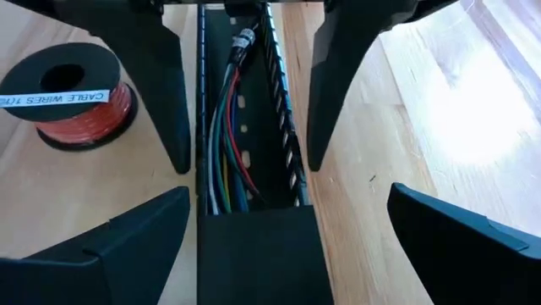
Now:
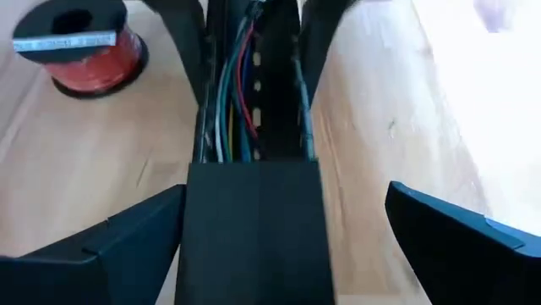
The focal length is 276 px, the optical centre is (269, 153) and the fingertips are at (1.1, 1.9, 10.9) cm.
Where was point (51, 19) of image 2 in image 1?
[41, 75]
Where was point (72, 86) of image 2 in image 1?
[59, 139]
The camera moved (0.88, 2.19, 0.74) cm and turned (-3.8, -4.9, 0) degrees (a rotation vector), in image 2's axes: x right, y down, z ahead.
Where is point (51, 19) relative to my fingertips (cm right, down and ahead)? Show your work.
Match in image 1: (41, 75)
Lens distortion: small
With the camera's turn undone = (41, 75) rotated by (3.8, 4.9, 0) degrees = (74, 61)
Disparity in y = 61 - 19 = 42 px
Pixels from centre = 61 - 153 = -92 px
Depth = (focal length * move down - pixels from centre * move ahead) / disparity = (276 * 2.19 - (-92) * 0.74) / 42 = (604.44 - (-68.08)) / 42 = 672.52 / 42 = 16.0 cm
Right of the camera ≈ -12.9 cm
Down from the camera ≈ -7.8 cm
Offset = (right, down, depth) - fingertips = (-12.9, -7.8, 16.0) - (1.1, 1.9, 10.9) = (-14.0, -9.7, 5.1) cm
If I closed now, would that point be between the fingertips? no
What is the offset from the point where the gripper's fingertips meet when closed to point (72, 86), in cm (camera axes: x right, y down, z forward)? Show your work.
Match in image 1: (59, 139)
Lens distortion: small
With the camera's turn undone = (59, 139) rotated by (3.8, 4.9, 0) degrees = (93, 122)
Disparity in y = 122 - 86 = 36 px
Pixels from centre = 122 - 153 = -31 px
Depth = (focal length * move down - pixels from centre * move ahead) / disparity = (276 * 2.19 - (-31) * 0.74) / 36 = (604.44 - (-22.94)) / 36 = 627.38 / 36 = 17.4 cm
Right of the camera ≈ -12.6 cm
Down from the camera ≈ -4.2 cm
Offset = (right, down, depth) - fingertips = (-12.6, -4.2, 17.4) - (1.1, 1.9, 10.9) = (-13.7, -6.1, 6.5) cm
If I closed now, would that point be between the fingertips? no
